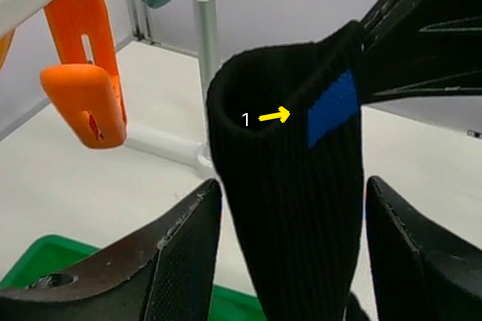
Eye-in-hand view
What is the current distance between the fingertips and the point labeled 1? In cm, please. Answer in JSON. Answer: {"estimate_cm": 2.8}
